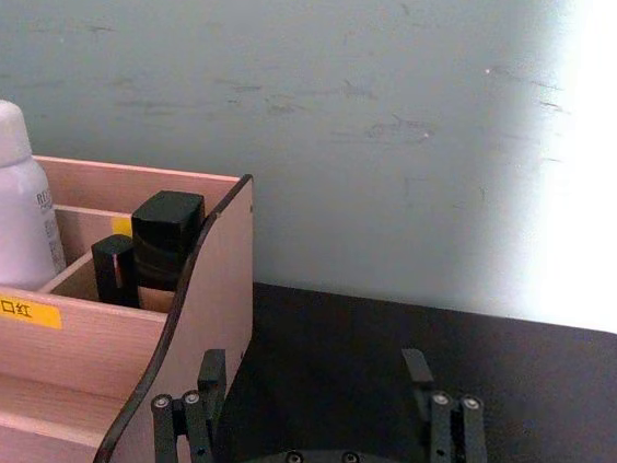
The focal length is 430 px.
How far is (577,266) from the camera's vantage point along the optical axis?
1.245 feet

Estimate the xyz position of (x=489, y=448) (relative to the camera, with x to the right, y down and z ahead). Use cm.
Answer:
(11.3, 13.5, 27.2)

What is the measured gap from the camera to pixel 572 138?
0.336 meters

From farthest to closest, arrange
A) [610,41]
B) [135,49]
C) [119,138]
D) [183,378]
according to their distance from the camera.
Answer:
[119,138] > [135,49] > [610,41] > [183,378]

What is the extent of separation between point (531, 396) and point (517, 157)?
0.181 metres

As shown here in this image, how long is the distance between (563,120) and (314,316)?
0.822ft

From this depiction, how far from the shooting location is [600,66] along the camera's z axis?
313 mm

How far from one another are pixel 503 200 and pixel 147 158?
0.318 m

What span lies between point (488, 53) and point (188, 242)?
0.258 m

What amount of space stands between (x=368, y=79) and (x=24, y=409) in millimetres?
314

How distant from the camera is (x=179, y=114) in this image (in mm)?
373

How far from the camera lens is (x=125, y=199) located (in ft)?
1.005

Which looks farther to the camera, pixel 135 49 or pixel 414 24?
pixel 135 49

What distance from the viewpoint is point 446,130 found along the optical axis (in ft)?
1.138

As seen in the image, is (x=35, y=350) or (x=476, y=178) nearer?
(x=35, y=350)

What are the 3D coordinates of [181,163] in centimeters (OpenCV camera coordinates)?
(-11.8, -6.3, 39.4)

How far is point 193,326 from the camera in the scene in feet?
0.700

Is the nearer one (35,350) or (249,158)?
(35,350)

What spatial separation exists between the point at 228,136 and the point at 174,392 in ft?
0.777

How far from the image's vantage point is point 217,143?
14.95 inches

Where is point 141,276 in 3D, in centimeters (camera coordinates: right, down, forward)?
(-8.6, 2.3, 21.9)

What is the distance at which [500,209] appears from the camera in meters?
0.368

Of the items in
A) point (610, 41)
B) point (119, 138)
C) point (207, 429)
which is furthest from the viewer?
point (119, 138)
